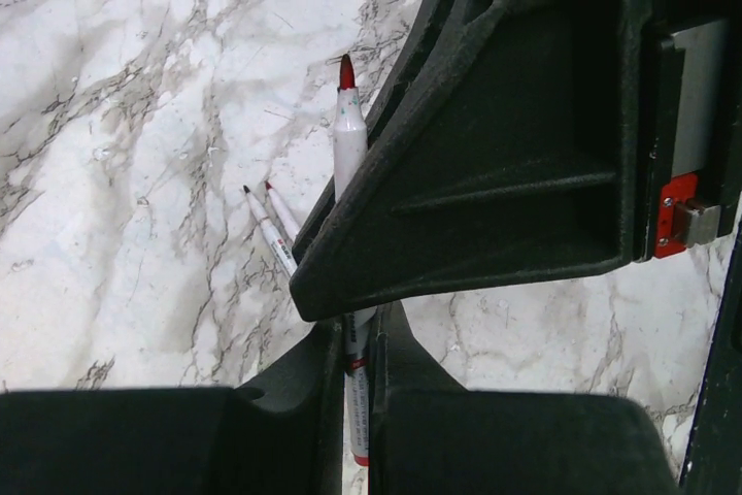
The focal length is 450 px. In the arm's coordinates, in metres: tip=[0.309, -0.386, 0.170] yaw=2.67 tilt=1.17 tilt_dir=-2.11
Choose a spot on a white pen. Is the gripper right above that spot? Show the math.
White pen: pixel (274, 239)
Spot straight below the gripper: (364, 308)
Gap right in the image: about -0.043 m
Gap up in the image: about 0.069 m
Image right, in the arm's axes = (cos(yaw), sin(yaw)) = (cos(2.67), sin(2.67)) = (-0.891, 0.454)
Image up, in the arm's axes = (-sin(yaw), cos(yaw)) = (-0.454, -0.891)
Move = gap right * image right + gap up * image up = -0.043 * (-0.891, 0.454) + 0.069 * (-0.454, -0.891) = (0.007, -0.081) m
New position = tip + move = (0.309, -0.386) + (0.007, -0.081) = (0.316, -0.467) m
Distance to move = sqrt(0.007^2 + (-0.081)^2) = 0.081 m
Lined up (within 0.02 m)? 0.081 >= 0.02, so no
